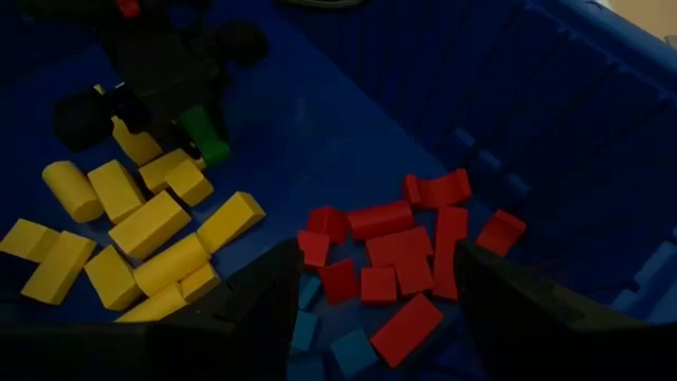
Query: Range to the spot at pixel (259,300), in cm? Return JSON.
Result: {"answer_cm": 6.6}
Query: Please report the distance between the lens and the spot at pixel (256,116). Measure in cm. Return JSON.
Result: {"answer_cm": 39.9}
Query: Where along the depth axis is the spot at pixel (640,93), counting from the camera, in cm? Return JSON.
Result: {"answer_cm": 19.0}
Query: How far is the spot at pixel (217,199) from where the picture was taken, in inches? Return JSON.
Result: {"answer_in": 14.1}
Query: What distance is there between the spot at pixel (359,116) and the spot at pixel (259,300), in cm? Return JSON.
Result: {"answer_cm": 35.3}
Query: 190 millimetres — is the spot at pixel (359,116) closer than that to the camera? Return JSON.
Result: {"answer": false}
